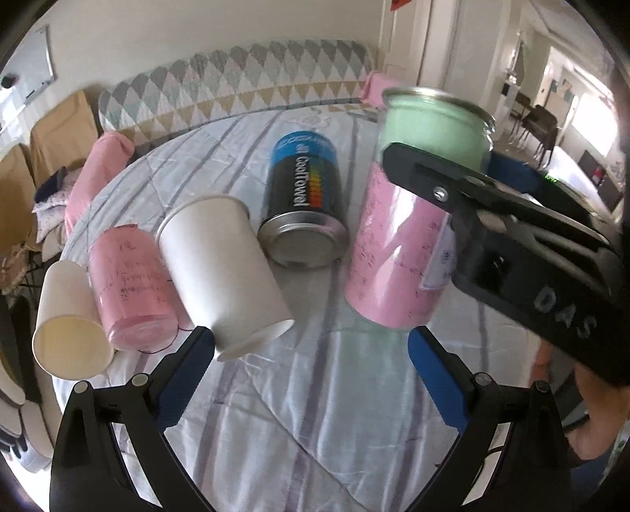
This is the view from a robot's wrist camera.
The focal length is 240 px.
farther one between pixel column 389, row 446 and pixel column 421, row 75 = pixel column 421, row 75
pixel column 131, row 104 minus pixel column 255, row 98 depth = -11in
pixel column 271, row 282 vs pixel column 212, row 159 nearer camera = pixel column 271, row 282
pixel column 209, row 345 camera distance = 4in
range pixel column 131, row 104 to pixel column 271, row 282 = 49in
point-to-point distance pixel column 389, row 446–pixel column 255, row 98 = 53in
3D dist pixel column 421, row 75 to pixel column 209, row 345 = 112in
